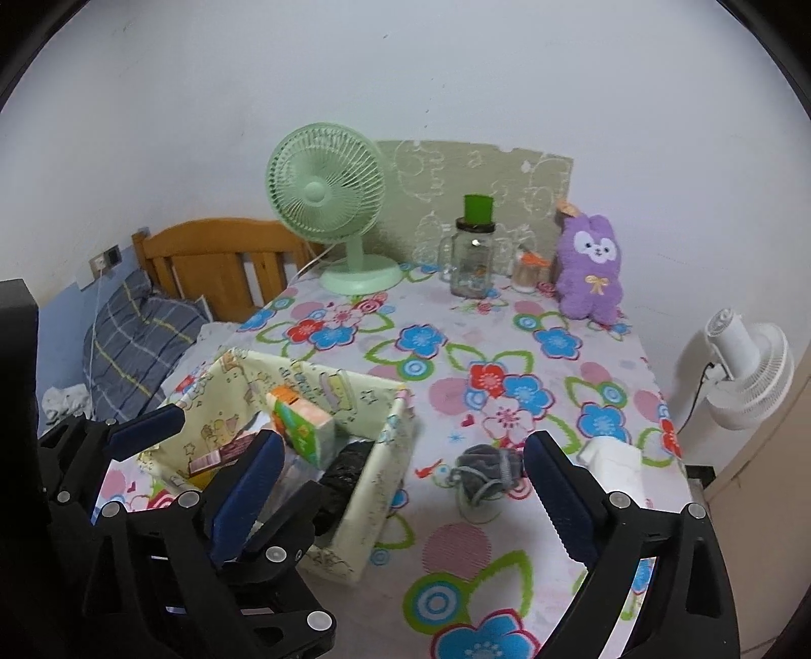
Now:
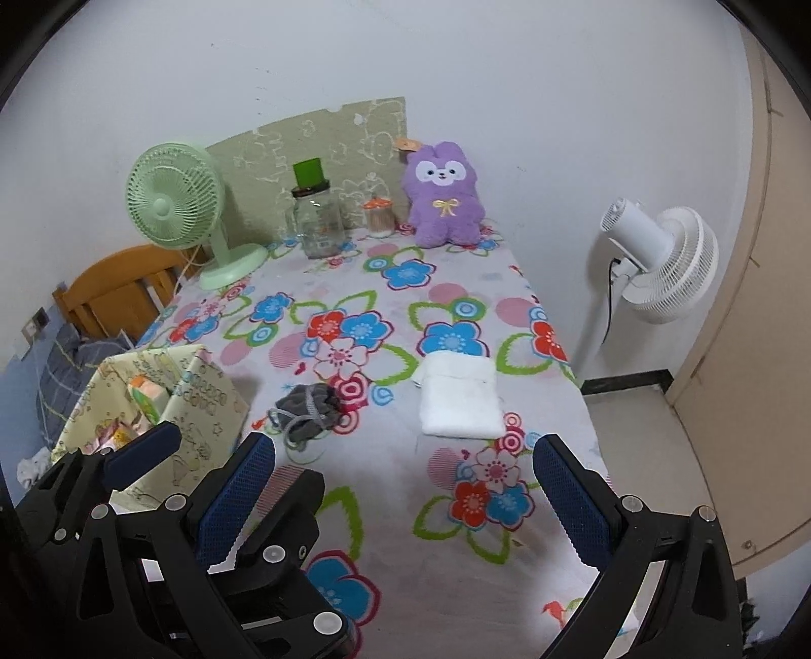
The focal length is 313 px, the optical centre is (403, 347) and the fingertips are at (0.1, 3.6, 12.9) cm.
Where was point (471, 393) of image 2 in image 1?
[629, 480]
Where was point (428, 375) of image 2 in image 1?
[600, 458]
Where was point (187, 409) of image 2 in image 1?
[389, 460]
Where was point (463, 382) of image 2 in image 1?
[623, 469]
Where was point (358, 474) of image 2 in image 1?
[532, 540]
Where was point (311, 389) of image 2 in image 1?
[506, 454]
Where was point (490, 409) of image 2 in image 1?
[640, 496]
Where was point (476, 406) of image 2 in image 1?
[631, 491]
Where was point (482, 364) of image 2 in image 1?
[634, 454]
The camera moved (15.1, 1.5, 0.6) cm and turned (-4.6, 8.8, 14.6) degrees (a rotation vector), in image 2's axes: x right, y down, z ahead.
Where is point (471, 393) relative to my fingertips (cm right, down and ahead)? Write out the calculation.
Match in image 1: (629, 480)
Lens distortion: too large to triangulate
Estimated depth: about 26.6 cm
Right of the camera: about 5.9 cm
Down from the camera: about 4.0 cm
From the fingertips = (right, down, depth) - fingertips = (5.9, 4.0, 26.6) - (0.1, 3.6, 12.9) = (5.8, 0.4, 13.7) cm
Between the fingers? no
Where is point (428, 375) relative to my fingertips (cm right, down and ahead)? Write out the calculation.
Match in image 1: (600, 458)
Lens distortion: too large to triangulate
Estimated depth: about 27.9 cm
Right of the camera = (x - centre x) * depth / focal length = (428 - 403) * 27.9 / 313 = 2.2 cm
Down from the camera = (y - centre y) * depth / focal length = (375 - 347) * 27.9 / 313 = 2.5 cm
From the fingertips = (right, down, depth) - fingertips = (2.2, 2.5, 27.9) - (0.1, 3.6, 12.9) = (2.1, -1.1, 15.0) cm
Between the fingers? no
